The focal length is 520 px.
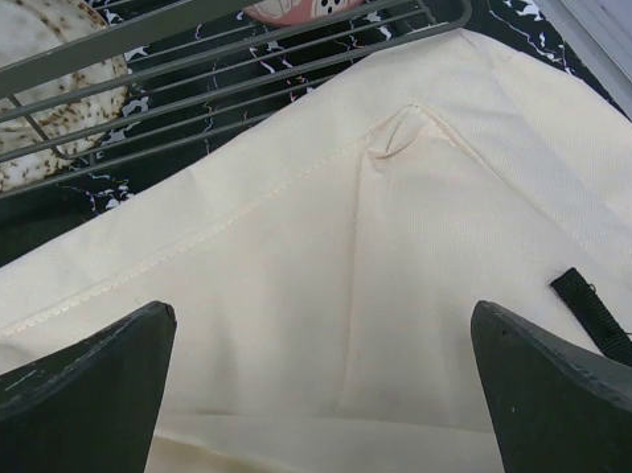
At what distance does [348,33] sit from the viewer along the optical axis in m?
0.307

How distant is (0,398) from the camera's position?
0.081 m

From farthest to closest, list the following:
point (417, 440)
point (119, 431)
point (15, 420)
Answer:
point (417, 440) > point (119, 431) > point (15, 420)

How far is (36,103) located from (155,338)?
0.136m

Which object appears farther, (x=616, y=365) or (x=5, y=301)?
(x=5, y=301)

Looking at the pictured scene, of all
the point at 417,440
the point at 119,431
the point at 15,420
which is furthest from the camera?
the point at 417,440

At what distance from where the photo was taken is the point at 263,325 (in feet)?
0.693

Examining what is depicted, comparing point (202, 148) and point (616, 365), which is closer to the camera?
point (616, 365)

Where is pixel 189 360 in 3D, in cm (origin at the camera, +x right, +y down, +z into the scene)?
(-5.0, 4.9, 20.7)

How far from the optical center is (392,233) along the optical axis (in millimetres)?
215

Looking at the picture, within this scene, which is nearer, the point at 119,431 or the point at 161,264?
the point at 119,431

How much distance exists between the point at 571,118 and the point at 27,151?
0.825 feet

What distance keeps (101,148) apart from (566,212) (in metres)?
0.219

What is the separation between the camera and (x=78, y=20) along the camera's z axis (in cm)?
22.4

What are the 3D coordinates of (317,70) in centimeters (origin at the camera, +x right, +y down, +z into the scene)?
(0.1, -9.6, 30.1)

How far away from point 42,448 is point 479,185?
0.187m

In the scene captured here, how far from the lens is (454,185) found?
0.724 feet

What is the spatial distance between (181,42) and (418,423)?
0.858ft

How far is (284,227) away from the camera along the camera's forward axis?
231 millimetres

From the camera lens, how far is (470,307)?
193 mm

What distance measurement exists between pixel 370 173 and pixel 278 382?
99 millimetres

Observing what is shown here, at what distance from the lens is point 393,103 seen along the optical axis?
249 millimetres

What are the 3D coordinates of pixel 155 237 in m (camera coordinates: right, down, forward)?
(-0.072, 0.000, 0.235)
